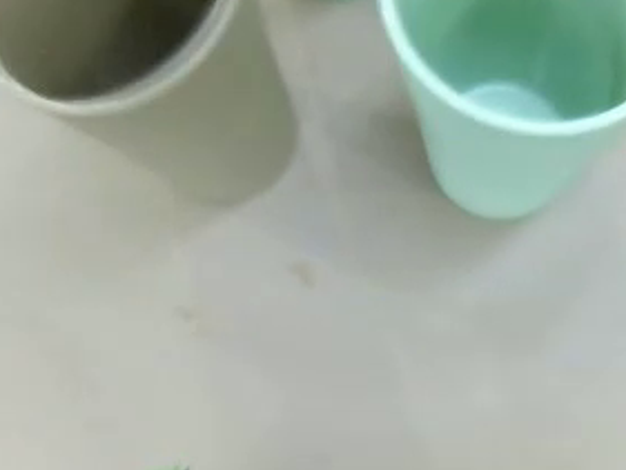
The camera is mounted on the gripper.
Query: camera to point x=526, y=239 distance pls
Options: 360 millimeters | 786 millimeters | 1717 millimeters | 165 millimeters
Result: 360 millimeters
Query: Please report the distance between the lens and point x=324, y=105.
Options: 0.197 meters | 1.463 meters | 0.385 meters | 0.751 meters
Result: 0.385 meters
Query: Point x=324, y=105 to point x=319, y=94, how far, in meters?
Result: 0.006 meters
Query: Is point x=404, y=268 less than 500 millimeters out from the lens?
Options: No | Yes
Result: Yes
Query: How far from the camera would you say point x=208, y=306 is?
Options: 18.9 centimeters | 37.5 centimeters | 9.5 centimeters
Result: 37.5 centimeters
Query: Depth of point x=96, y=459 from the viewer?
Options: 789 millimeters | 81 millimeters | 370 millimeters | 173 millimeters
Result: 370 millimeters
